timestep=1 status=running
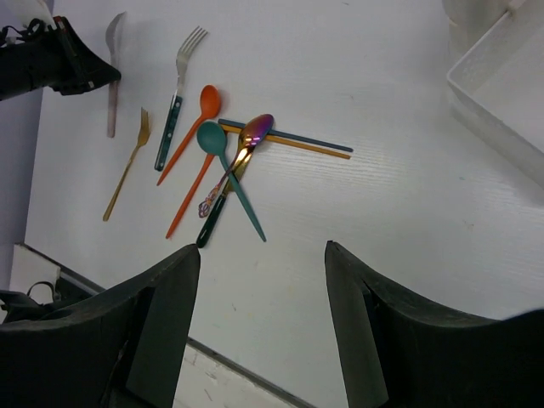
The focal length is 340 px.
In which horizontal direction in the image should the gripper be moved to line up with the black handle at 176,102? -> left
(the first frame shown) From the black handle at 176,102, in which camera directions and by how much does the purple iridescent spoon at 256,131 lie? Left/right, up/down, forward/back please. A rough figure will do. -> right by 5 inches, down by 2 inches, back by 3 inches
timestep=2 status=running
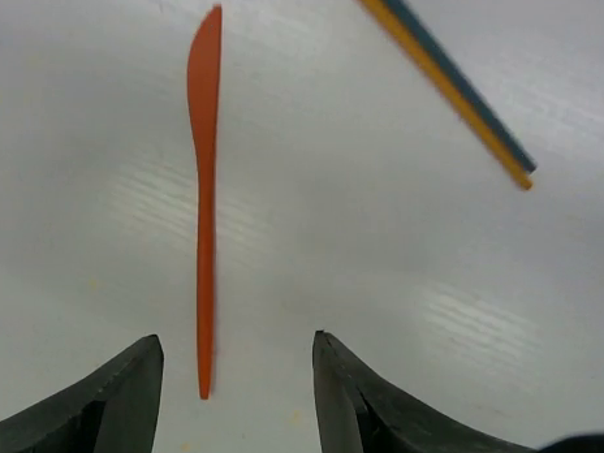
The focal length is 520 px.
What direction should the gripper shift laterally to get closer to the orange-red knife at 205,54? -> left
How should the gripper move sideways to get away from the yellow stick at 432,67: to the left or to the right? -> left
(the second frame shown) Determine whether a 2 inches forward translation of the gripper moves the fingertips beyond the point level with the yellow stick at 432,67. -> no
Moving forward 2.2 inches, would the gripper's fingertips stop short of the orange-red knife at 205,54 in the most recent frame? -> yes
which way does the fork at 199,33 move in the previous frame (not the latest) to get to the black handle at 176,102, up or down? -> down
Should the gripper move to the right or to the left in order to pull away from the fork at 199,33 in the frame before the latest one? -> right
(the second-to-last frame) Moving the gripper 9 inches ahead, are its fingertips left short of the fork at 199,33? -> yes
